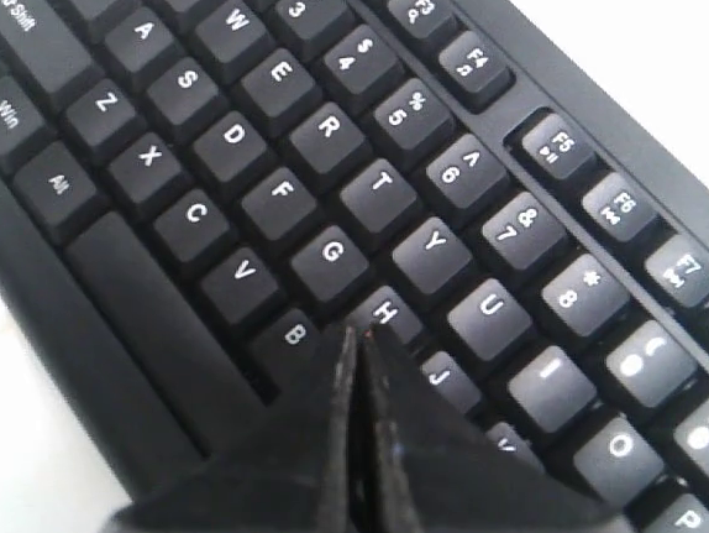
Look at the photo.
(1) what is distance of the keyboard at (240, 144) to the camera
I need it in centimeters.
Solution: 14.7 centimeters.
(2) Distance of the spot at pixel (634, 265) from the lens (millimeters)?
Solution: 136 millimeters.
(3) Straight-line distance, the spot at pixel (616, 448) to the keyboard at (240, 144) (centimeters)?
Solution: 10.7 centimeters.
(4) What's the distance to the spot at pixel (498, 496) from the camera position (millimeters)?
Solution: 61 millimeters.
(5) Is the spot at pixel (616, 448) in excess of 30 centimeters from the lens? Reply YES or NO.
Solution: NO.
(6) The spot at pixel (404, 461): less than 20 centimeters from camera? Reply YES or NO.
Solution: YES.
